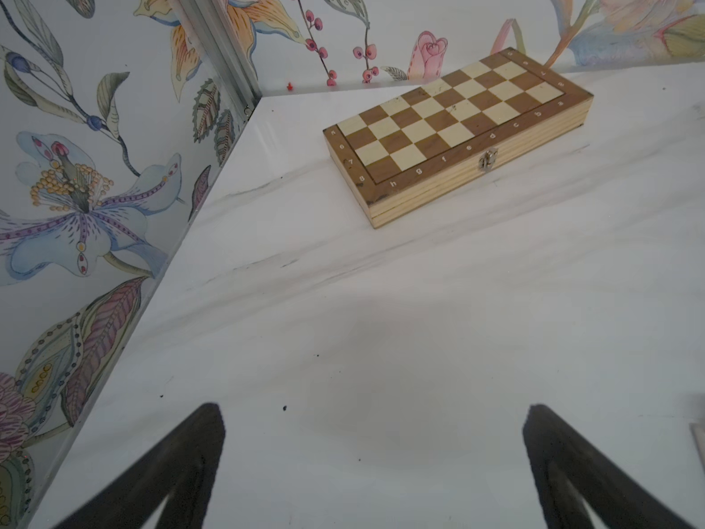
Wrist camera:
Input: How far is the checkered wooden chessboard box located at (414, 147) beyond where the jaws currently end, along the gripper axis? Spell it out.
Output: two hundred twenty-nine millimetres
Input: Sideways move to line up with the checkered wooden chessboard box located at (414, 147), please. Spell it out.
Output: thirty millimetres to the right
